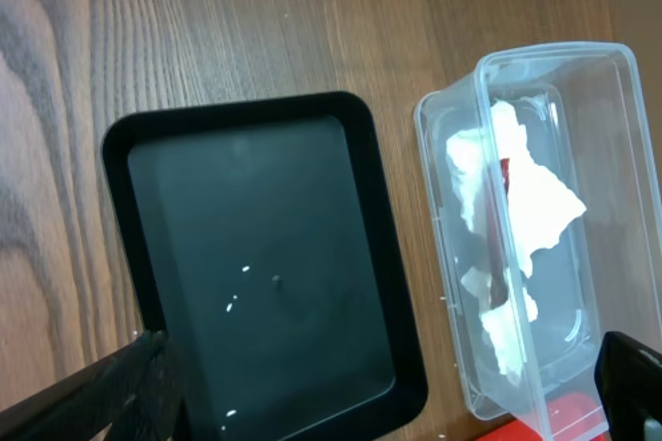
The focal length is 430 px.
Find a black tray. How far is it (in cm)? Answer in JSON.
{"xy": [248, 186], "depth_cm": 34.0}
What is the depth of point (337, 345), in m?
0.366
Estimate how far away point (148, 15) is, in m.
0.317
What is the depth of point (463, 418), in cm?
41.9
